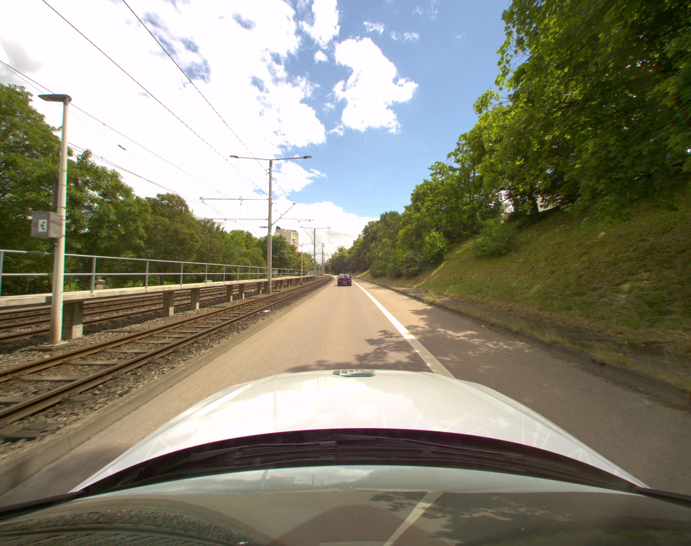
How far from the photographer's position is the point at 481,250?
1629 centimetres

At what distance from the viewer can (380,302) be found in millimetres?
13408

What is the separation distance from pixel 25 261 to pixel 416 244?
106ft

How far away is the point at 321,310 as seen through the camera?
432 inches

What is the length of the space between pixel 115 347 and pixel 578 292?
38.8 ft

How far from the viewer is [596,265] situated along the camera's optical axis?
7963mm

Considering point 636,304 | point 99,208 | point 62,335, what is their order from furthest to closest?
1. point 99,208
2. point 62,335
3. point 636,304

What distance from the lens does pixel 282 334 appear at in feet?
21.3

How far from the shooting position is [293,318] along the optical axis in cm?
879

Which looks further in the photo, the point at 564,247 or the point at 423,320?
the point at 564,247

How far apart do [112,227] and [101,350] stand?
1777cm

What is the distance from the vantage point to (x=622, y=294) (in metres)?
6.27

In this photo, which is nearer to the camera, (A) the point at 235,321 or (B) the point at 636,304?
(B) the point at 636,304

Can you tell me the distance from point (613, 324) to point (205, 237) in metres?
35.0

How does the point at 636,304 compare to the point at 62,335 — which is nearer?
the point at 636,304

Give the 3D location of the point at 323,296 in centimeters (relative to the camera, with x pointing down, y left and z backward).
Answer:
(165, 177, -1703)

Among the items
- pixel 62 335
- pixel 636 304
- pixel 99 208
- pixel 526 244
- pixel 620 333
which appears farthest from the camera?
pixel 99 208

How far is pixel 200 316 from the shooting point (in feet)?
29.5

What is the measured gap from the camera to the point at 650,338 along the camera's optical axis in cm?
462

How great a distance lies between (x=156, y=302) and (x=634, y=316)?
1860 cm

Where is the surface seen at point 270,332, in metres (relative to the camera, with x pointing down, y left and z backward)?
(1.56, 2.05, -6.64)

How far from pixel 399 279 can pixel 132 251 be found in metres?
27.4

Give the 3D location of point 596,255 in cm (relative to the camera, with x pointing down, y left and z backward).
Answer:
(-52, -800, -840)
